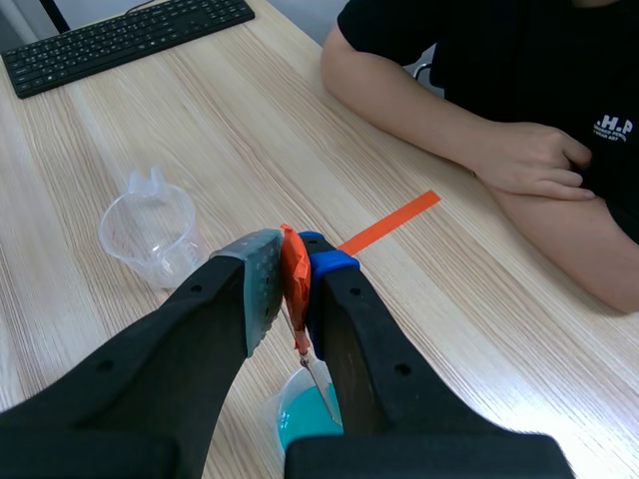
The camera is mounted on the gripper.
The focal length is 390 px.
Comparing pixel (x=579, y=407) and pixel (x=303, y=211), the smaller distance from the camera belongs to pixel (x=579, y=407).
Comparing pixel (x=2, y=270) and pixel (x=232, y=133), the smaller distance from the camera belongs to pixel (x=2, y=270).
Comparing pixel (x=453, y=279) and pixel (x=134, y=65), the smaller distance from the camera belongs to pixel (x=453, y=279).
Looking through the camera, pixel (x=545, y=232) is about forty-four centimetres away.
The straight-line distance between pixel (x=303, y=211) and pixel (x=2, y=270) is thirty-seven centimetres.
